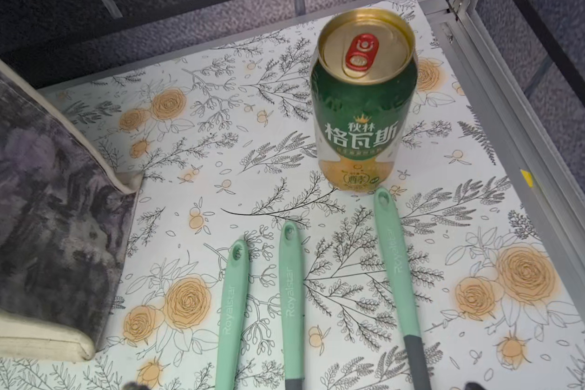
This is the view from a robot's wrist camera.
Teleop here, how wide is the green can so I can set the jaws in centimetres?
Approximately 5.9 cm.
depth from camera for the green can
I need it in centimetres.
Depth: 17.3 cm.
